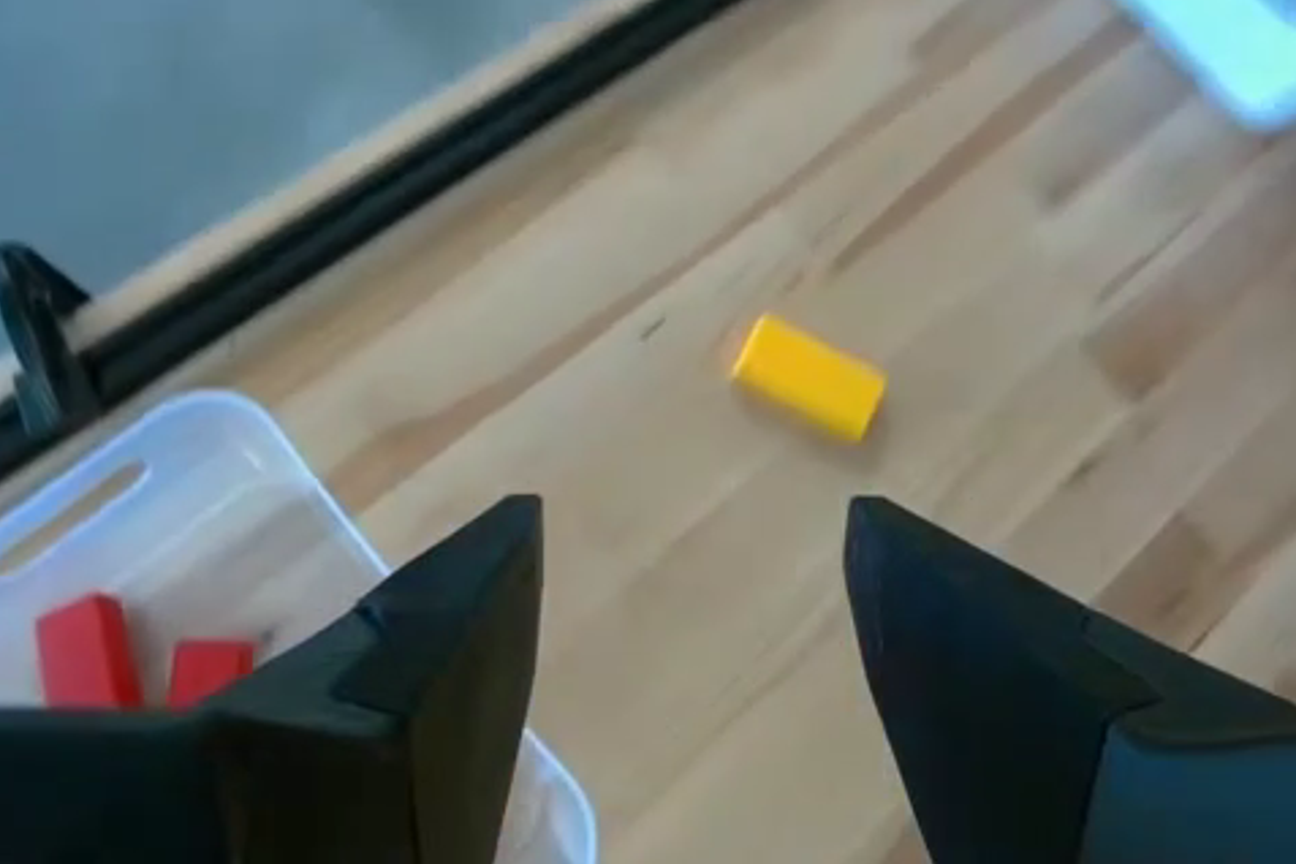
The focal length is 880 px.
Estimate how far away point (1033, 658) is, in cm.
6.8
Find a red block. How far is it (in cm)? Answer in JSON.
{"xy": [82, 628], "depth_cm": 30.8}
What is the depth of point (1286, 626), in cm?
38.3
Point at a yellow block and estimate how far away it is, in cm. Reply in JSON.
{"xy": [789, 368], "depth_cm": 37.9}
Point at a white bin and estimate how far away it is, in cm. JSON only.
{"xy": [191, 525], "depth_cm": 34.4}
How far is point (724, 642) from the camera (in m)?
0.355
